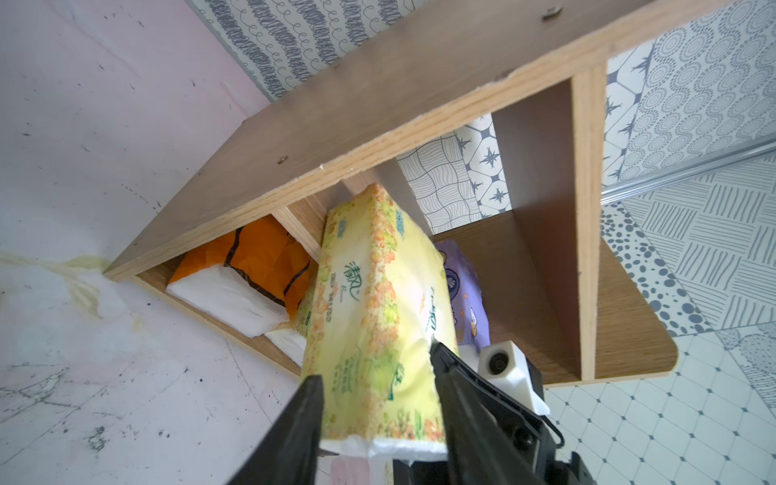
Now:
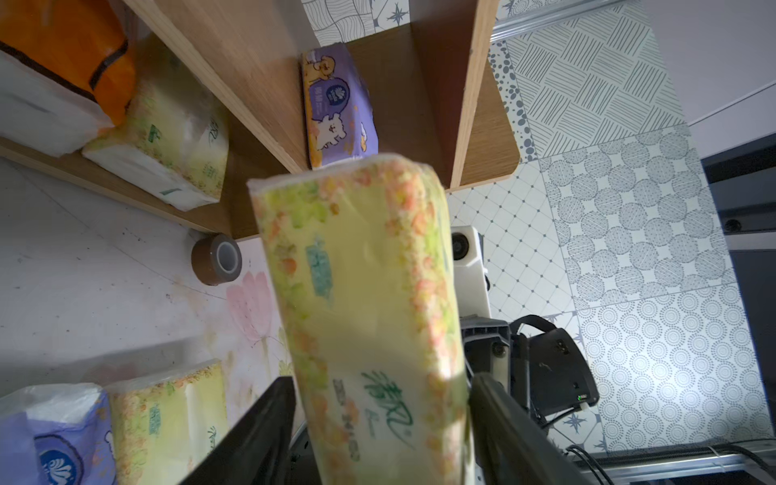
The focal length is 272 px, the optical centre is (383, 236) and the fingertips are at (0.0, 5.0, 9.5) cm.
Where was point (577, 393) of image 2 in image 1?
out of view
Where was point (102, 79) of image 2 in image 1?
[290, 288]
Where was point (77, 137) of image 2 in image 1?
[266, 325]
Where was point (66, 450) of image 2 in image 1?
out of view
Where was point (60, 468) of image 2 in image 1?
out of view
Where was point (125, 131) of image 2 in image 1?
[293, 319]
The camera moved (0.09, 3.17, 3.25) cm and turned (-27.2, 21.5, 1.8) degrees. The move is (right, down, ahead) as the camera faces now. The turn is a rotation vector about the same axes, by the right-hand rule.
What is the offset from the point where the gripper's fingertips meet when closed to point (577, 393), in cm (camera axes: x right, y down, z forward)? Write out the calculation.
Same point in image 1: out of view, so can't triangulate
Depth by eye: about 22.1 cm
Right of the camera: about 15.8 cm
Down from the camera: about 12.0 cm
From the fingertips = (right, down, depth) - fingertips = (15.8, 12.0, 22.1) - (0.0, 5.0, 9.5) = (15.8, 7.0, 12.6) cm
If I closed now, would that point be between the fingertips? no
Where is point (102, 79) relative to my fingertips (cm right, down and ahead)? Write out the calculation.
Same point in image 1: (290, 288)
Lens distortion: small, but non-square pixels can throw off triangulation
Depth by eye: about 17.6 cm
Right of the camera: about -18.2 cm
Down from the camera: about -9.6 cm
From the fingertips = (right, down, depth) - fingertips = (-18.2, -9.6, 17.6) - (0.0, 5.0, 9.5) = (-18.2, -14.6, 8.1) cm
If I closed now, would that point be between the fingertips? no
